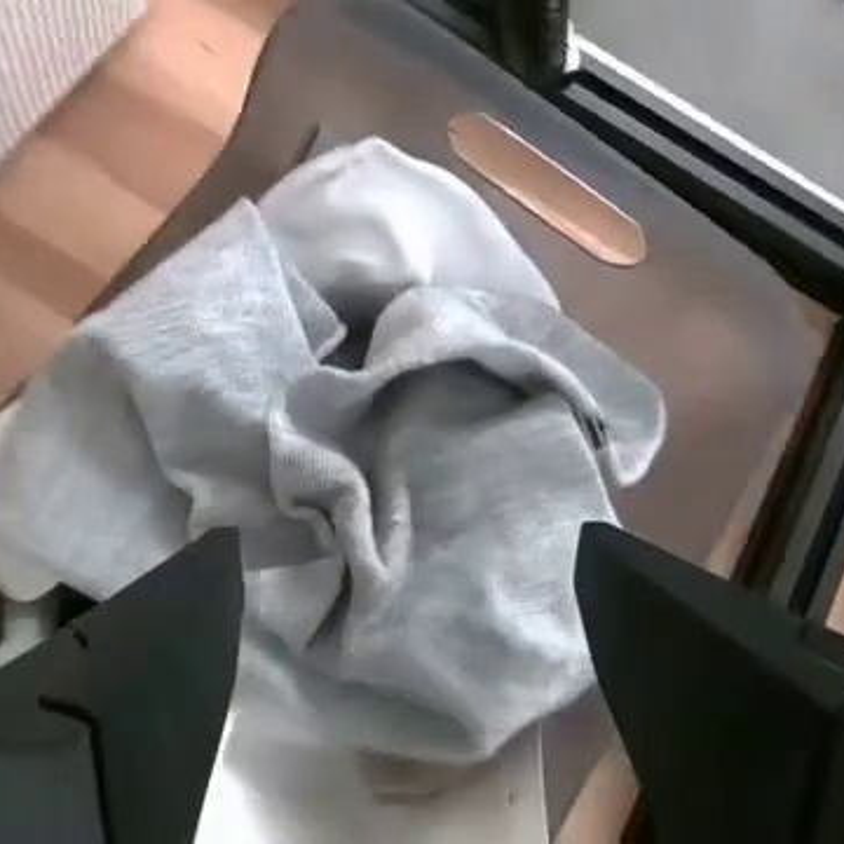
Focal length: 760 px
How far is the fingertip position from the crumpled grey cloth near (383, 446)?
About 53 millimetres

